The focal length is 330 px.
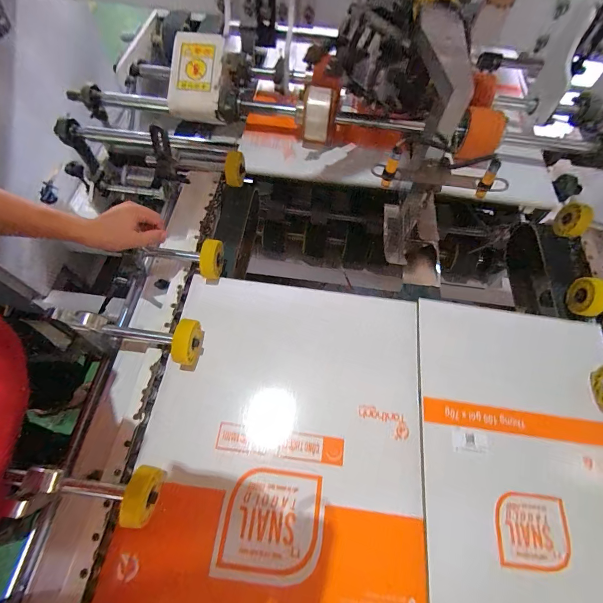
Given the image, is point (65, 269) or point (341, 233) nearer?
point (341, 233)

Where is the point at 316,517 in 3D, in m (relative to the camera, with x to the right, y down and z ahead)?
(0.022, 0.325, 0.492)

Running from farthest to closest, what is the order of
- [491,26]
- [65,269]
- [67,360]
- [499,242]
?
[65,269] → [499,242] → [491,26] → [67,360]

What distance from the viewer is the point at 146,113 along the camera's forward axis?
3.939ft

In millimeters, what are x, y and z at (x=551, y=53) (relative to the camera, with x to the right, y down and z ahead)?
(696, -691, 918)

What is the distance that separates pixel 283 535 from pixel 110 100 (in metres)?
1.369

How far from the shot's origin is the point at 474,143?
0.907 m

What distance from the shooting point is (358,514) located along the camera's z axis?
498mm

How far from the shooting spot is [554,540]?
488 mm

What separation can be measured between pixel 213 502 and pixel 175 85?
91.8 cm

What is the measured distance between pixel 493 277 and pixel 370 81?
2.705 ft

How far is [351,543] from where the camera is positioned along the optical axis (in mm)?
480

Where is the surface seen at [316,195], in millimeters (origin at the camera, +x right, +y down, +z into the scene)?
(49, -350, 1091)

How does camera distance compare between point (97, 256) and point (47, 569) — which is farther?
point (97, 256)

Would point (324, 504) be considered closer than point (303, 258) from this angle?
Yes

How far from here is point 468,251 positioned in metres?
1.171

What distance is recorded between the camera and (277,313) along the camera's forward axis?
65.2 cm

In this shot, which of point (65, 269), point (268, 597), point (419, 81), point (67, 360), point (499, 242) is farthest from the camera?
point (65, 269)

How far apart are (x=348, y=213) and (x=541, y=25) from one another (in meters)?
0.681

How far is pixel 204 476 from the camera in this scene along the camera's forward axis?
516mm

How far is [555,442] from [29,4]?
1.887 m

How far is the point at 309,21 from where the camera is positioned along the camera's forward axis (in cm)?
91.6

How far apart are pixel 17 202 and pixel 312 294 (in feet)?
1.566
